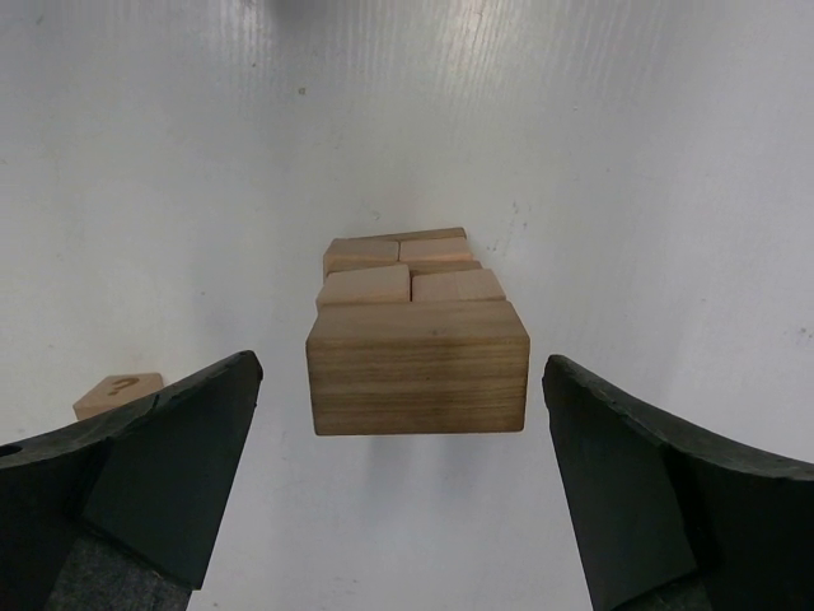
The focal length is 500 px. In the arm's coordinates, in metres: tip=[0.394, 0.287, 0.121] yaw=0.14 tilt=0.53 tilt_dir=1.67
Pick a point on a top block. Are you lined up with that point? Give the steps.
Top block: pixel (419, 368)
Spot straight below the gripper: (399, 364)
Offset right in the image ≈ 0.005 m
Offset up in the image ≈ 0.007 m
Image right, in the arm's axes = (cos(yaw), sin(yaw)) = (cos(0.14), sin(0.14)) = (0.990, 0.140)
Image up, in the arm's axes = (-sin(yaw), cos(yaw)) = (-0.140, 0.990)
Move = offset right × image right + offset up × image up = 0.005 × (0.990, 0.140) + 0.007 × (-0.140, 0.990) = (0.004, 0.008) m
New position = tip + move = (0.394, 0.287) + (0.004, 0.008) = (0.398, 0.295) m
Distance to move = √(0.004² + 0.008²) = 0.009 m
Lined up (within 0.02 m)? 0.009 < 0.02, so yes
